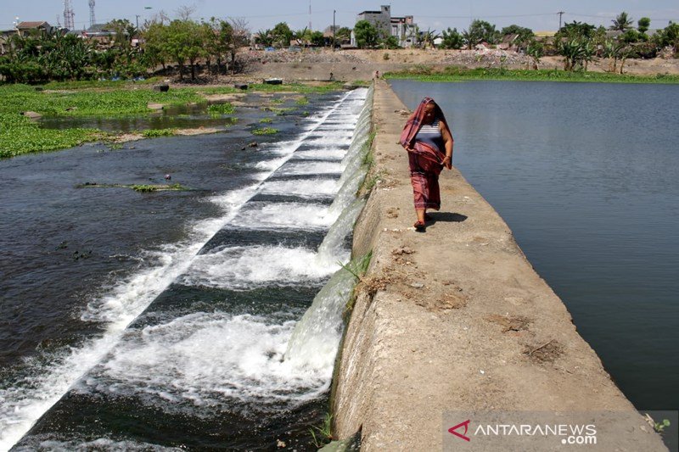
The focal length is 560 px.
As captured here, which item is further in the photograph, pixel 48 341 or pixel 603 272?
pixel 603 272

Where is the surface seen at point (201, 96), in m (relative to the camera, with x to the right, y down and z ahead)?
(-10.36, -9.76, 42.22)

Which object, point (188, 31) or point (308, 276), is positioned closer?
point (308, 276)

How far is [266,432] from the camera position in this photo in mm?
4645

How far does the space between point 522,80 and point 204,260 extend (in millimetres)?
64001

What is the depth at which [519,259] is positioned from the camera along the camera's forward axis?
5973 millimetres

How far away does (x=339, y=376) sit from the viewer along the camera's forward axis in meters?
5.10

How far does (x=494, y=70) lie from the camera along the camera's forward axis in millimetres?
75000

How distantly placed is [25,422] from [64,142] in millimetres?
17991

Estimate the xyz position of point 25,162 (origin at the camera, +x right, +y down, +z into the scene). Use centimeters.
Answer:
(-978, -198, 1747)

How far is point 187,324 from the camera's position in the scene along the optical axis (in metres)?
6.45

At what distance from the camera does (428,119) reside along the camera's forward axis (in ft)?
21.9

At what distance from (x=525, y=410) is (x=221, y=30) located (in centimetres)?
6853

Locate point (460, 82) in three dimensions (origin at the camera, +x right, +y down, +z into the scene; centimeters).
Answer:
(1355, -1607, 6297)

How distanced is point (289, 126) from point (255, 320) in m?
19.4

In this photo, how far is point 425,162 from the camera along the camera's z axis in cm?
668

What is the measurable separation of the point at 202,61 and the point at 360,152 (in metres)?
64.0

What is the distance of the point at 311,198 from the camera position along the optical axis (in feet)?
40.3

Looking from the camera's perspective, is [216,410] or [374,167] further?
[374,167]

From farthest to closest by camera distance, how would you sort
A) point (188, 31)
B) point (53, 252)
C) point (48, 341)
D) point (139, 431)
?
1. point (188, 31)
2. point (53, 252)
3. point (48, 341)
4. point (139, 431)

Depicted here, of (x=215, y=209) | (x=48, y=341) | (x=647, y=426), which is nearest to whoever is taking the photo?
(x=647, y=426)

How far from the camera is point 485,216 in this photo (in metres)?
7.53

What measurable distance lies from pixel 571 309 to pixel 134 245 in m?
6.84
